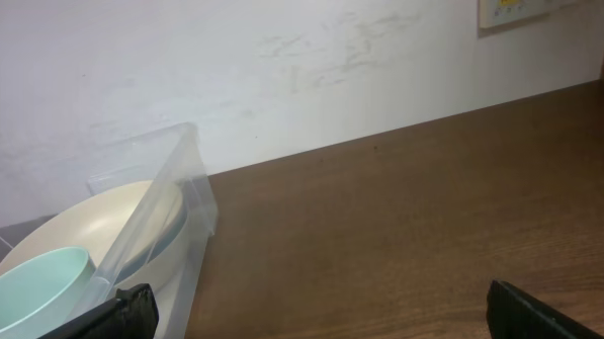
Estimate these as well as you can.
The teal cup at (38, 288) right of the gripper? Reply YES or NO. NO.
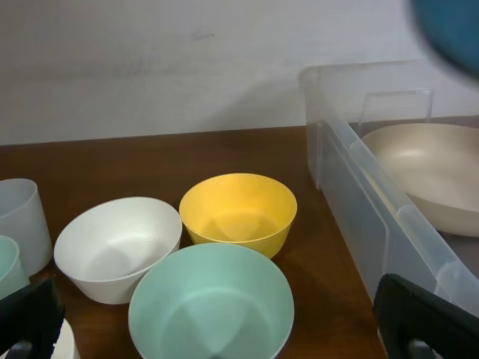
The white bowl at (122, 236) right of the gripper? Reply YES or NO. NO.
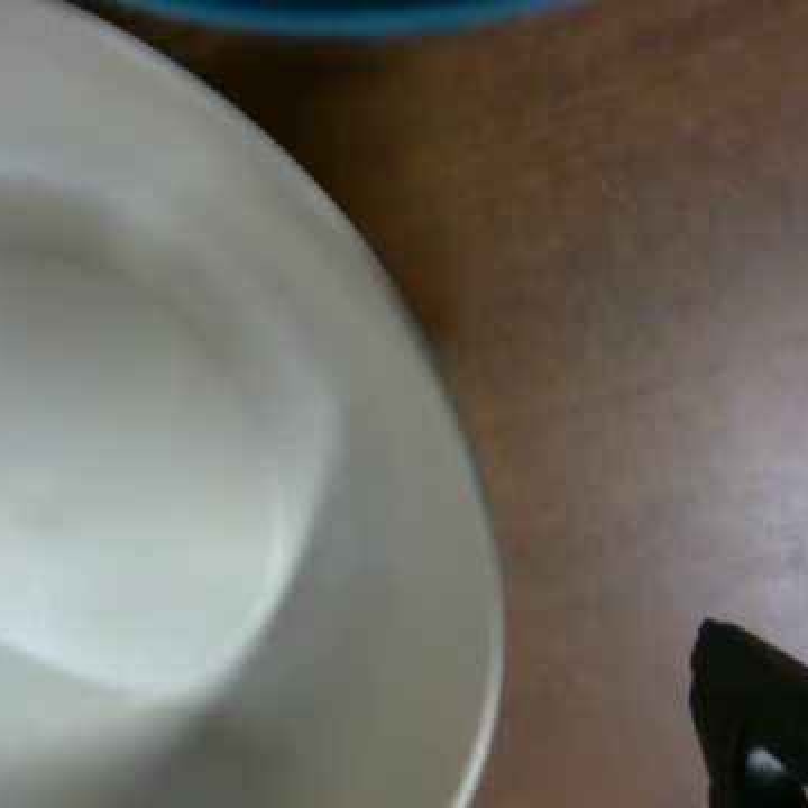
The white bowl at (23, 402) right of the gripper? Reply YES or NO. NO.
